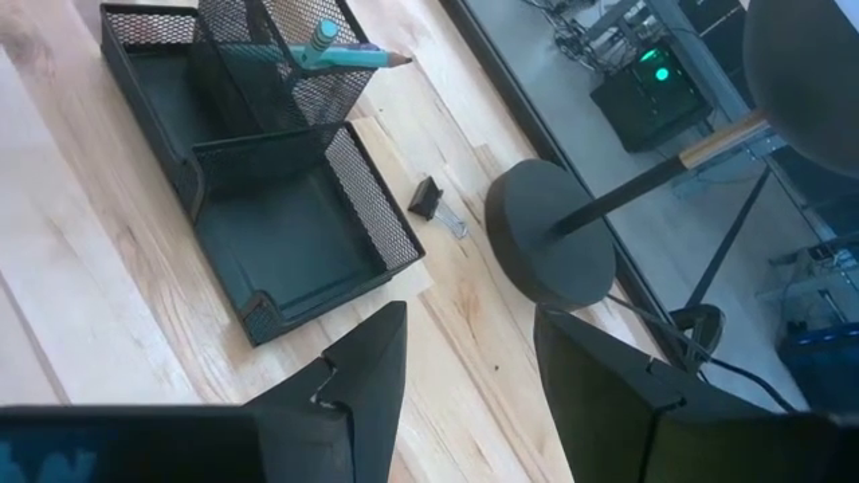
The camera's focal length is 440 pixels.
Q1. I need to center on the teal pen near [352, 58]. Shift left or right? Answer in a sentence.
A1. It's left for the teal pen near [352, 58].

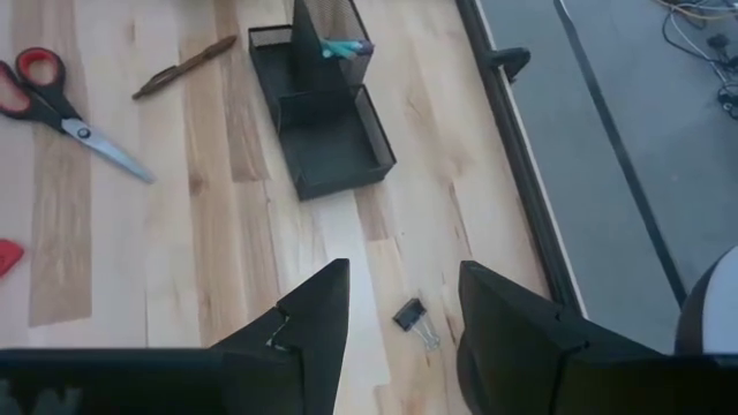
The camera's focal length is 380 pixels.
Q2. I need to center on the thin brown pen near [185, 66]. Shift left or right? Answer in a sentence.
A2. It's left for the thin brown pen near [185, 66].

